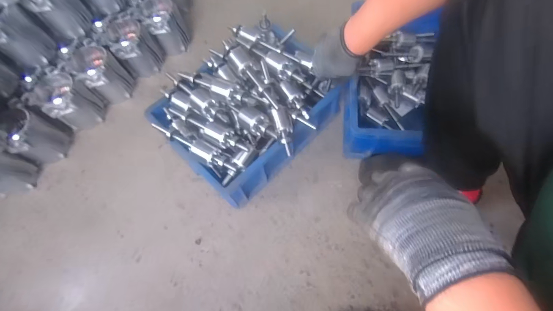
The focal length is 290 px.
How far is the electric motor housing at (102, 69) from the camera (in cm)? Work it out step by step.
Opposite edges: (75, 49), (130, 97)
True size ≈ 20.8 cm
Size in pixels = √((130 − 75)² + (97 − 49)²) = 73 px
Depth = focal length × true size / size in pixels = 290 × 20.8 / 73 = 82.6 cm
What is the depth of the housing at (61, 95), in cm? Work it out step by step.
Opposite edges: (27, 77), (98, 123)
True size ≈ 23.6 cm
Size in pixels = √((98 − 27)² + (123 − 77)²) = 85 px
Depth = focal length × true size / size in pixels = 290 × 23.6 / 85 = 80.5 cm
